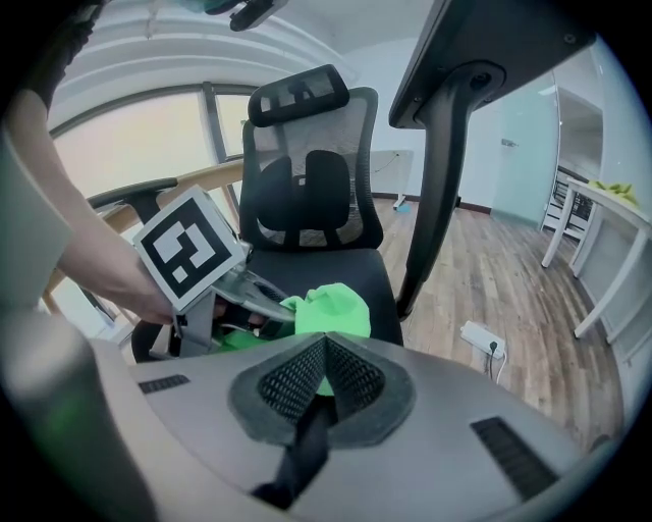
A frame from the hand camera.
Q: Who is nearer to the camera, the cloth near column 331, row 309 or the spot at pixel column 384, row 303? Format: JSON
A: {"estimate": "cloth near column 331, row 309"}
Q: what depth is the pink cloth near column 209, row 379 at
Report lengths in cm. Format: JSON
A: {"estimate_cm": null}
